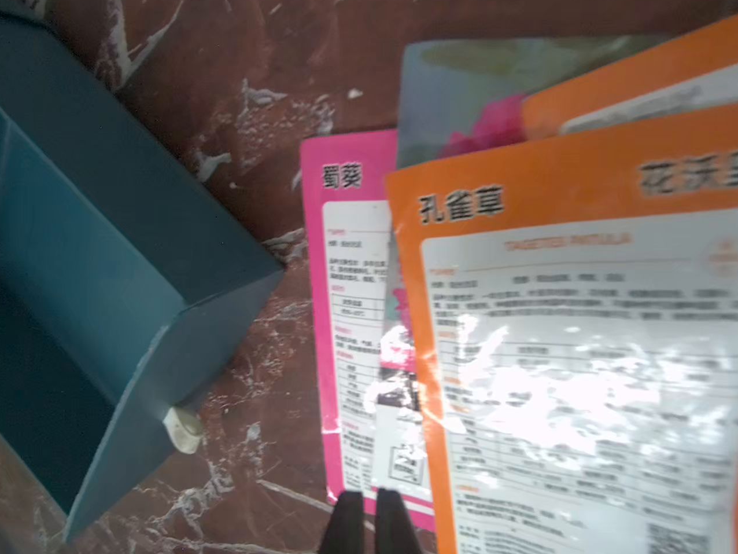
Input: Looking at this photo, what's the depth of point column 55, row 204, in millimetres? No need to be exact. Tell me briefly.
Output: Depth: 245 mm.
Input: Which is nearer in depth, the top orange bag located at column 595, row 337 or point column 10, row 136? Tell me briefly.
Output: Closer: the top orange bag located at column 595, row 337
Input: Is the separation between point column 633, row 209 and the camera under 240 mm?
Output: yep
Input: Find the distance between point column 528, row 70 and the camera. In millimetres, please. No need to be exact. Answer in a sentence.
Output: That's 126 mm.
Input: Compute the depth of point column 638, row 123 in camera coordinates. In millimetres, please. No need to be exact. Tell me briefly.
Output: Depth: 114 mm.
